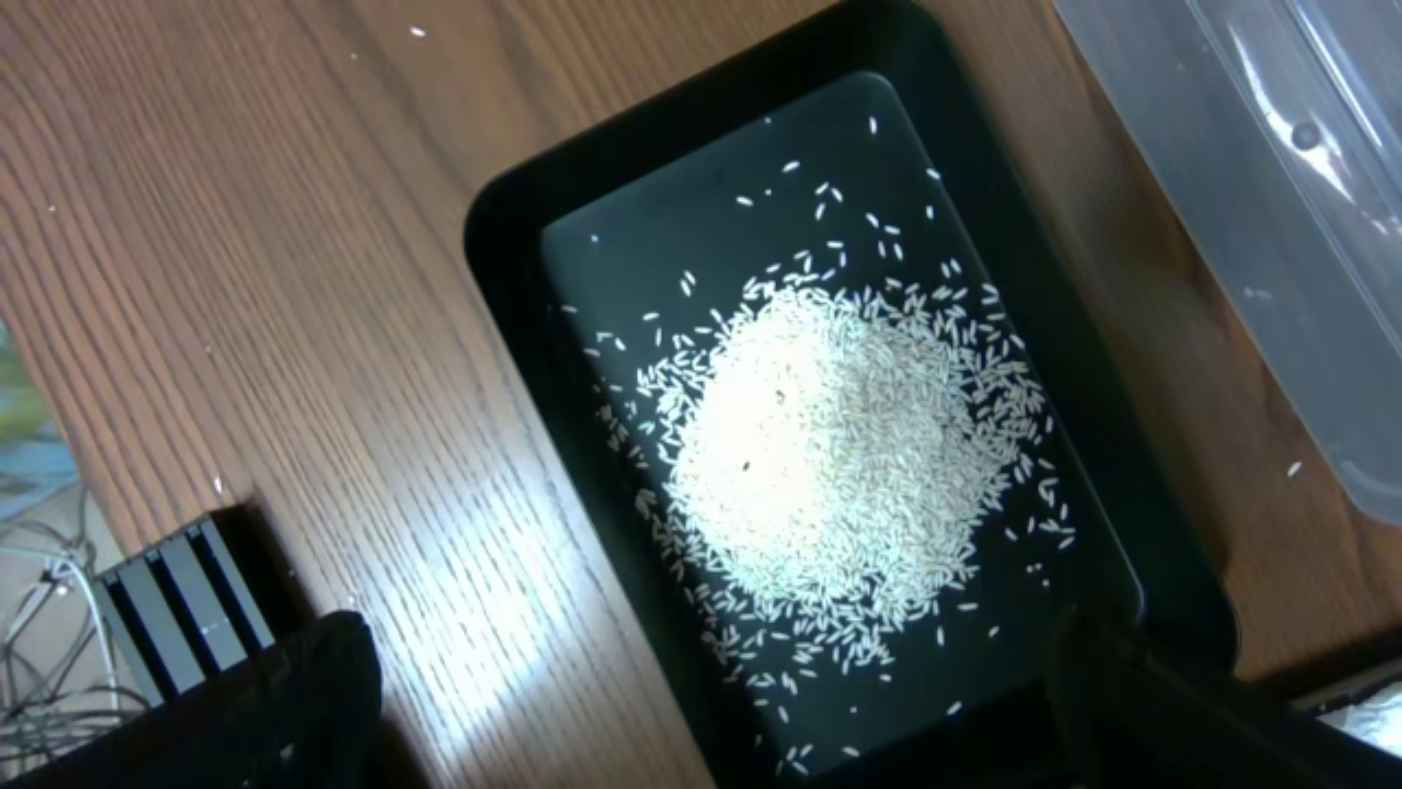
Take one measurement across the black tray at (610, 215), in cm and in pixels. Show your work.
Actual size ≈ 19.7 cm
Opposite edges: (609, 555), (1088, 322)
Size in the image = √((1088 − 609)² + (555 − 322)²) = 533 px
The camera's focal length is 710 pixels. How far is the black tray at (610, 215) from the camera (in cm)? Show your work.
Distance from the camera = focal length × actual size / size in the image = 710 × 19.7 / 533 = 26.2 cm
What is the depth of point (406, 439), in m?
0.295
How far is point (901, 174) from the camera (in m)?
0.280
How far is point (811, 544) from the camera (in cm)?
28.3
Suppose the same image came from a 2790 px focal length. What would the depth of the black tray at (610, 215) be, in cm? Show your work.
Distance from the camera = focal length × actual size / size in the image = 2790 × 19.7 / 533 = 103.1 cm
